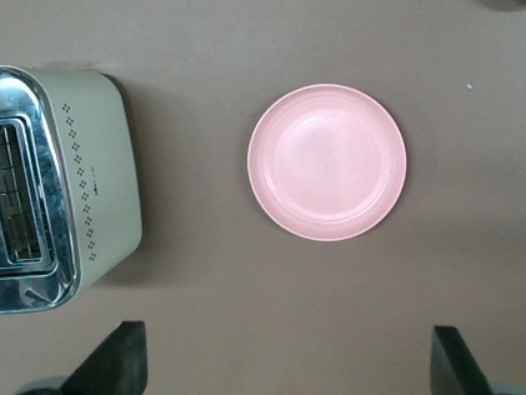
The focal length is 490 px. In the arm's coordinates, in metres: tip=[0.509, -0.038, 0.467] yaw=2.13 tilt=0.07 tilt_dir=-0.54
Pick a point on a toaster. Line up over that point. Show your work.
Toaster: pixel (43, 131)
Going straight down, the gripper lands at: (335, 173)
Offset right in the picture ≈ -0.276 m
Offset up in the picture ≈ 0.066 m
Picture right, in the arm's axes = (cos(yaw), sin(yaw)) = (cos(2.13), sin(2.13)) = (-0.531, 0.848)
Picture up, in the arm's axes = (-sin(yaw), cos(yaw)) = (-0.848, -0.531)
Move = offset right · picture right + offset up · picture up = -0.276 · (-0.531, 0.848) + 0.066 · (-0.848, -0.531) = (0.091, -0.269) m
Target = tip + move = (0.509, -0.038) + (0.091, -0.269) = (0.600, -0.307) m
Length of the move = √(0.091² + (-0.269)²) = 0.284 m
Lined up before the move (within 0.02 m)? 0.284 ≥ 0.02, so no
